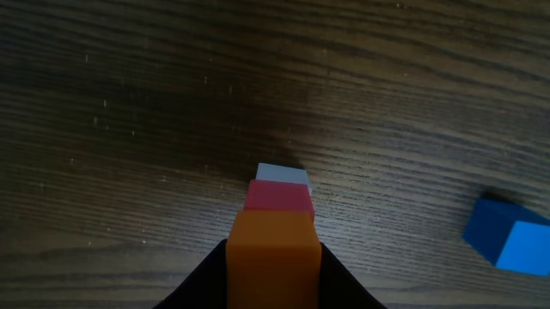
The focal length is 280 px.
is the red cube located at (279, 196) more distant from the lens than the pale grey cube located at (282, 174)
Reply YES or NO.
NO
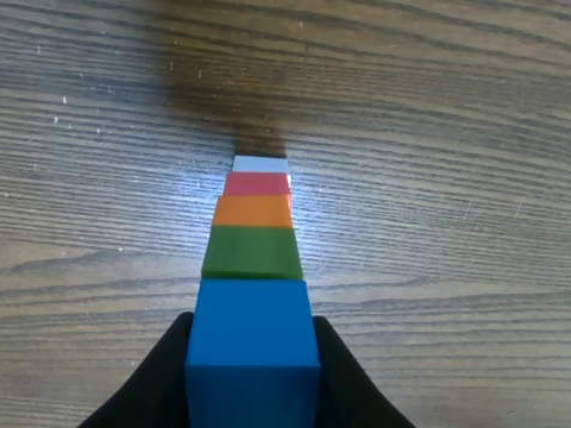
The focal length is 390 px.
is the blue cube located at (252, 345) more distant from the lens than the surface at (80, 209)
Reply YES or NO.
NO
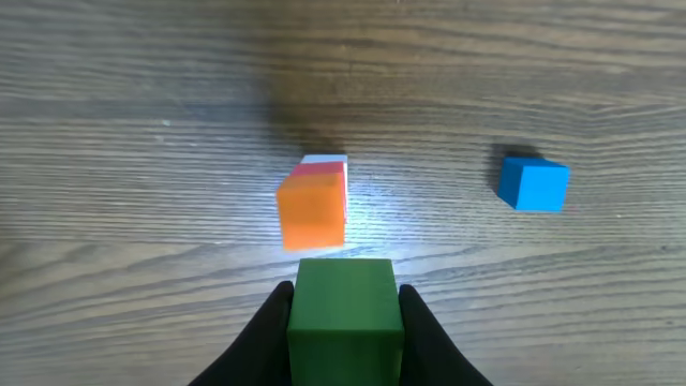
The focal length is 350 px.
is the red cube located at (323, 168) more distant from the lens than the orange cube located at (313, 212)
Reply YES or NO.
YES
